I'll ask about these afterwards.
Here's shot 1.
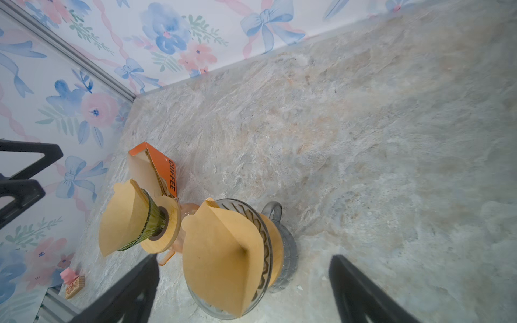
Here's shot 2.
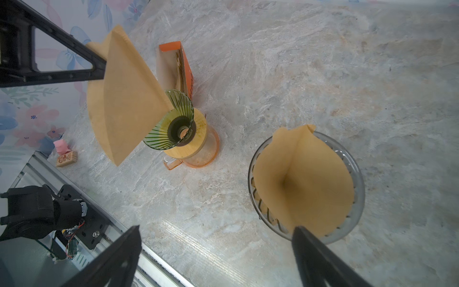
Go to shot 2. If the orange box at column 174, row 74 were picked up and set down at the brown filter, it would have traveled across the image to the right.
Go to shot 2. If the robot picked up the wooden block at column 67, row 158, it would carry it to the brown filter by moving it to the right in the frame.
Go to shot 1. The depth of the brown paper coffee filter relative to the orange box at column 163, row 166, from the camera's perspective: closer.
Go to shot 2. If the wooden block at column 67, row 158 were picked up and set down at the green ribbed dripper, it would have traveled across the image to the right.
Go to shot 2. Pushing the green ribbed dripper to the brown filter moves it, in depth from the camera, closer
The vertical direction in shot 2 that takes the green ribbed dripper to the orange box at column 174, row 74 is up.
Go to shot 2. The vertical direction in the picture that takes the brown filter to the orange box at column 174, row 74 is up.
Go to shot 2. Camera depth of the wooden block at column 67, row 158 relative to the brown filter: farther.
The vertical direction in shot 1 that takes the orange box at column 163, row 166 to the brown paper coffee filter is down.
